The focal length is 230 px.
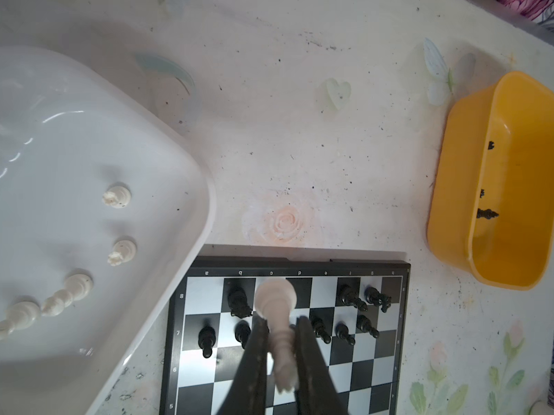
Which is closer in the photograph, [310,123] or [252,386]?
[252,386]

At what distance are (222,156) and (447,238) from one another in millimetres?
286

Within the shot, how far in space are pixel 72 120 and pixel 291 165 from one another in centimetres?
19.7

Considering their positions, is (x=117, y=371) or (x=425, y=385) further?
(x=425, y=385)

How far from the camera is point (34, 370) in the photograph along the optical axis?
0.654ft

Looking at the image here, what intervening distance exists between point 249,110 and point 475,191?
267mm

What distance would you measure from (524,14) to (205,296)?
0.665m

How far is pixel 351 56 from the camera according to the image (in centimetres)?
27.5

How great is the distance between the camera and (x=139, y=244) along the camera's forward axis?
0.712ft

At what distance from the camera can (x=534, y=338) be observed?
420 mm

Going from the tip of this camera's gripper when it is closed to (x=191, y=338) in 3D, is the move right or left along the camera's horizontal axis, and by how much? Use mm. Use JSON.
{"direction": "left", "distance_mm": 80}

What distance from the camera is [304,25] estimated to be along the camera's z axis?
0.837ft

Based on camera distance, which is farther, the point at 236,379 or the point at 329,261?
the point at 329,261

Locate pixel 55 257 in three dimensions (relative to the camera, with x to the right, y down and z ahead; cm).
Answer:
(-18.3, 3.8, 19.9)

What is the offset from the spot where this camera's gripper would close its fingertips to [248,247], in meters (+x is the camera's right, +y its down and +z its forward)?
(-0.032, -0.009, 0.155)

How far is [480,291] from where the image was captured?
369 mm

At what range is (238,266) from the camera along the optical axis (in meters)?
0.232

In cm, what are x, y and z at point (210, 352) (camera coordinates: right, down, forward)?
(-5.7, 11.7, 20.6)

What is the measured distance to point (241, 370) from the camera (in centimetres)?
7.1

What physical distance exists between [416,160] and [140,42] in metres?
0.342

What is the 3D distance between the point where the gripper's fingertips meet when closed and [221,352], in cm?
16.9

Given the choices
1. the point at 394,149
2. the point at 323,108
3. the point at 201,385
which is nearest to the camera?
the point at 201,385

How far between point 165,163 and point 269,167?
10.1 cm

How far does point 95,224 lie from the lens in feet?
0.676

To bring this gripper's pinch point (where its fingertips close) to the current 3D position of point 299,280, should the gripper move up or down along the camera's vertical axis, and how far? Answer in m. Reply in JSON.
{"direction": "down", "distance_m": 0.025}

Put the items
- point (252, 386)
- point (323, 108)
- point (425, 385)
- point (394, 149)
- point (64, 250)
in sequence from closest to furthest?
point (252, 386), point (64, 250), point (323, 108), point (394, 149), point (425, 385)

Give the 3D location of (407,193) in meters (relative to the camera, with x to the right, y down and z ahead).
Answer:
(0.177, -0.019, 0.312)
